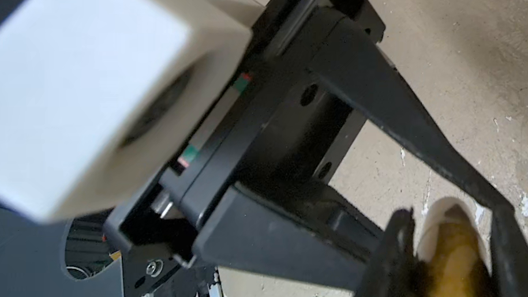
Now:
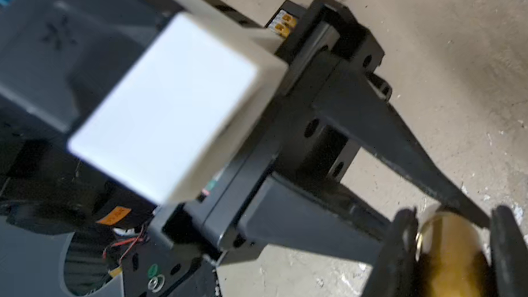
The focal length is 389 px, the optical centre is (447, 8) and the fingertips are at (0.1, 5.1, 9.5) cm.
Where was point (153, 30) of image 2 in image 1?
out of view
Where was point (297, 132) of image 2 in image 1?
[289, 104]
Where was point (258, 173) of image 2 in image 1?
[226, 165]
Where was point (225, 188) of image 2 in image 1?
[194, 178]
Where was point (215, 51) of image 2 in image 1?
[129, 3]
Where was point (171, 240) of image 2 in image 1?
[130, 241]
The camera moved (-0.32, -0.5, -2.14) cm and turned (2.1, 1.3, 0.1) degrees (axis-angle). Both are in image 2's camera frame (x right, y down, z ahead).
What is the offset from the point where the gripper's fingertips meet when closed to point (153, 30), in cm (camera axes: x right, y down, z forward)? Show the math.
Match in image 1: out of view, so can't triangulate
Depth by eye ≈ 7.7 cm
Right of the camera = (x - centre x) * depth / focal length = (153 - 447) * 7.7 / 389 = -5.8 cm
Down from the camera = (y - centre y) * depth / focal length = (30 - 8) * 7.7 / 389 = 0.4 cm
Offset = (right, down, depth) - fingertips = (-5.8, 0.4, 7.7) - (0.1, 5.1, 9.5) = (-5.9, -4.7, -1.8) cm
If I closed now, would that point be between the fingertips? no
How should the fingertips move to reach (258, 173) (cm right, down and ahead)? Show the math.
Match in image 1: (226, 165)
Lens distortion: small
Without the rotation = (226, 165) rotated by (-2.1, -1.3, -0.1) degrees = (211, 184)
Disparity in x = 211 - 258 = -47 px
Pixels from centre = 211 - 447 = -236 px
Depth = (focal length * move right - pixels from centre * move ahead) / disparity = (389 * (-0.32) - (-236) * (-2.14)) / (-47) = (-124.48 - 505.04) / (-47) = -629.52 / (-47) = 13.4 cm
Right of the camera ≈ -6.5 cm
Down from the camera ≈ 5.3 cm
Offset = (right, down, depth) - fingertips = (-6.5, 5.3, 13.4) - (0.1, 5.1, 9.5) = (-6.6, 0.2, 3.9) cm
If I closed now, would that point be between the fingertips? no
